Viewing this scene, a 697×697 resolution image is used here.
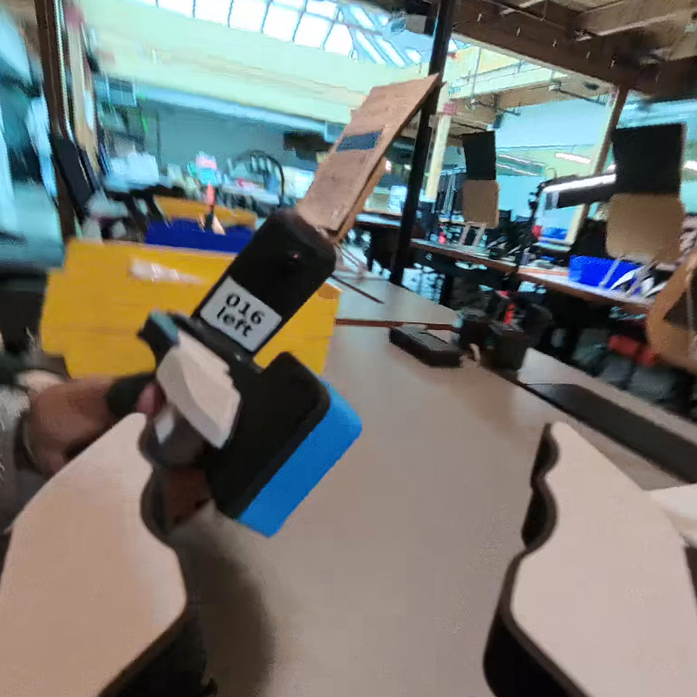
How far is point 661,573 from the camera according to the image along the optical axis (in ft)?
0.25

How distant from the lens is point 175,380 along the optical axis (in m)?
0.19

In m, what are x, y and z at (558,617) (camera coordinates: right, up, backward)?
(0.031, -0.039, -0.067)

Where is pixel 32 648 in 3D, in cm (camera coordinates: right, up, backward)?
(-4.2, -4.0, -6.1)

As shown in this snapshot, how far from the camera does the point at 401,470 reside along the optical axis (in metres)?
0.41

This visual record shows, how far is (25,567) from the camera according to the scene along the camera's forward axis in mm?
74

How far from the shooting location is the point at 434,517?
345 millimetres

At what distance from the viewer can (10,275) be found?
3.129 ft

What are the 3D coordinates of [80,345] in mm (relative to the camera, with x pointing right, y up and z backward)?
(-251, -3, -481)

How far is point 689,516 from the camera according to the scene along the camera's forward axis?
390 mm

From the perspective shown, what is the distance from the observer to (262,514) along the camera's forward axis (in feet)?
0.51

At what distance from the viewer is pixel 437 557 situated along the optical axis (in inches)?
11.83
